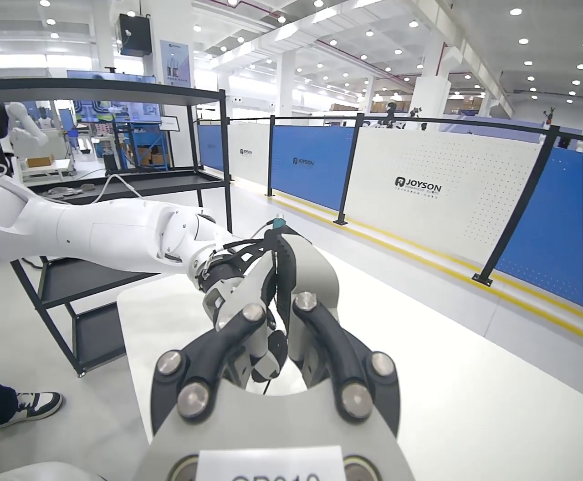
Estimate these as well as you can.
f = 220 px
From the look of it, the spot at pixel (x=334, y=14) is eleven feet from the camera.
Going straight from the spot at pixel (x=523, y=235) to the spot at pixel (x=360, y=13) covers thirteen feet.
As the crow flies, the spot at pixel (x=334, y=14) to the spot at pixel (x=258, y=248) is fifteen feet.
Weighing the spot at pixel (x=381, y=84) against the spot at pixel (x=338, y=187) for camera distance, the nearer is the spot at pixel (x=338, y=187).
